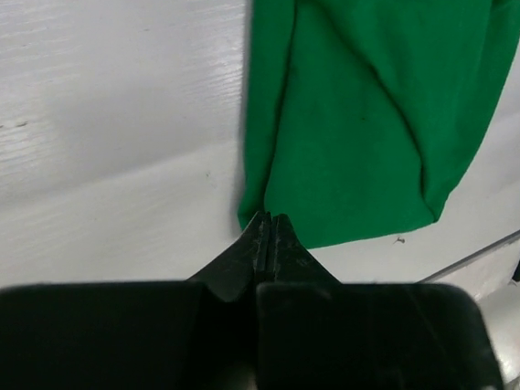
Operator: Where along the depth axis is the green cloth at (383,49), counting from the camera, in centimeters?
Robot: Around 17.5 centimeters.
Operator: Determine whether the green cloth at (383,49) is positioned to the right of the gripper in the frame. Yes or no?
Robot: Yes.
